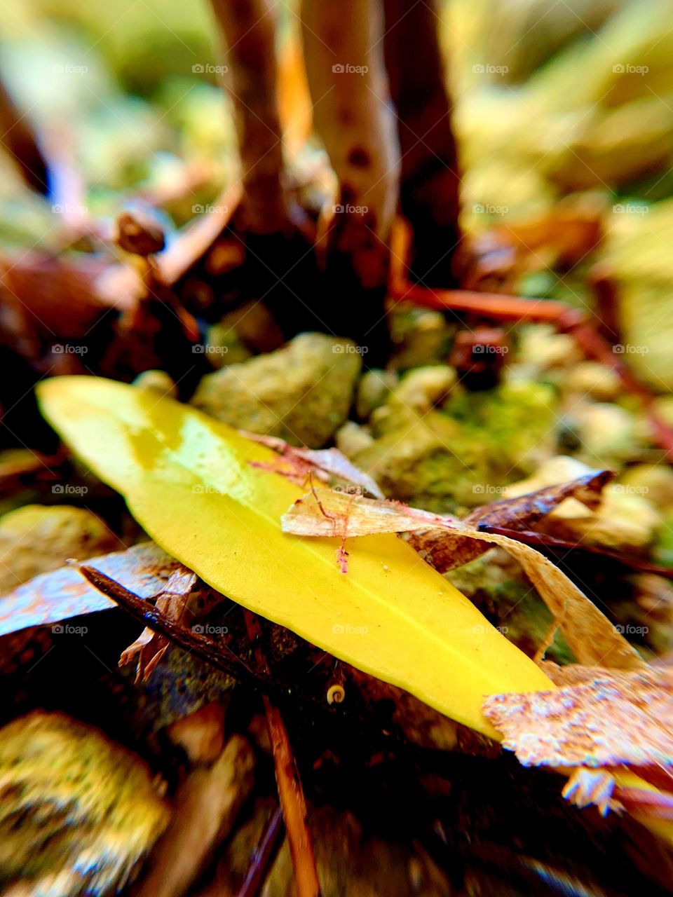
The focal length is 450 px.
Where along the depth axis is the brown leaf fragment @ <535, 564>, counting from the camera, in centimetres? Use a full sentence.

The brown leaf fragment @ <535, 564> lies at roughly 3.4 centimetres from the camera.

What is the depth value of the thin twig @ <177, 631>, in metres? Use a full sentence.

The range from the camera to the thin twig @ <177, 631> is 0.031 metres.

